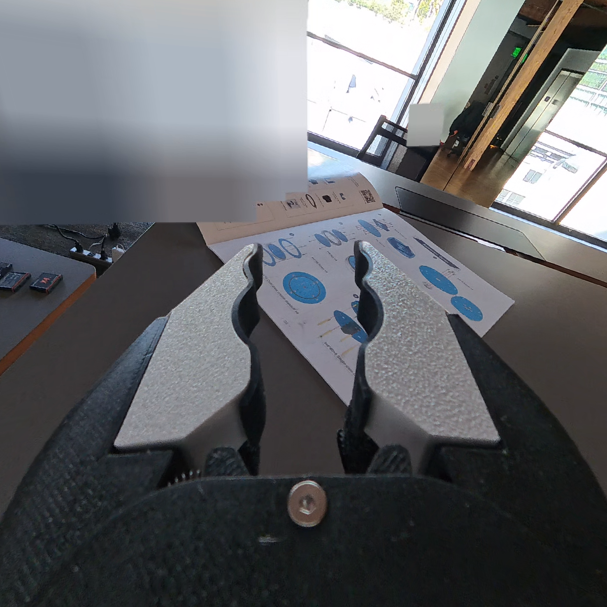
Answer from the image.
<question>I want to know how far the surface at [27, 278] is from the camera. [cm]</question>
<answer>77</answer>
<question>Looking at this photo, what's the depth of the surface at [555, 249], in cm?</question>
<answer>57</answer>
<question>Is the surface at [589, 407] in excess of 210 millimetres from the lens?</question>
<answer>Yes.</answer>
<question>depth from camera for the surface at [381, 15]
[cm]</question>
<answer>261</answer>
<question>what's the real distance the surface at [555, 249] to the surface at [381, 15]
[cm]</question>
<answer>316</answer>
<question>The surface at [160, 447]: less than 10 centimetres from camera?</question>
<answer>Yes.</answer>
